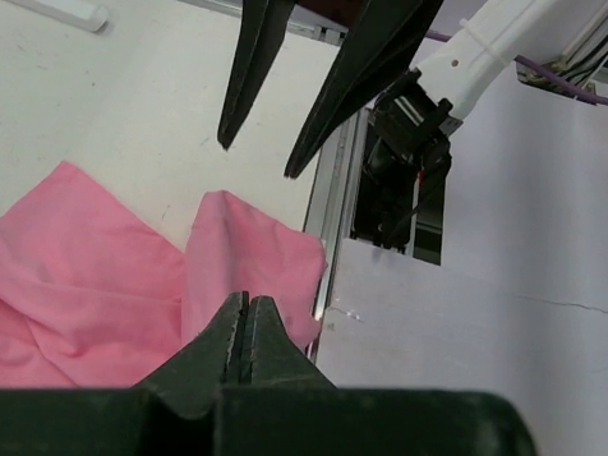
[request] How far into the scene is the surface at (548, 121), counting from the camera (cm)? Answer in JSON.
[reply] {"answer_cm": 76.9}
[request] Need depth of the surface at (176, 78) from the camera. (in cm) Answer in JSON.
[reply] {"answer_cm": 65.6}
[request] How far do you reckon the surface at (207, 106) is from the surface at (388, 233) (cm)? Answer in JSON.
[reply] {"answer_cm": 28.0}
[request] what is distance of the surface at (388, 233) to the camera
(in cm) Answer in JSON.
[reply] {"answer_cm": 60.2}
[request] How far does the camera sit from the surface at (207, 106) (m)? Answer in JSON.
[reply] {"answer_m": 0.645}
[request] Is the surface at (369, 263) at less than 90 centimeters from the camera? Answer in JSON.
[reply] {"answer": true}
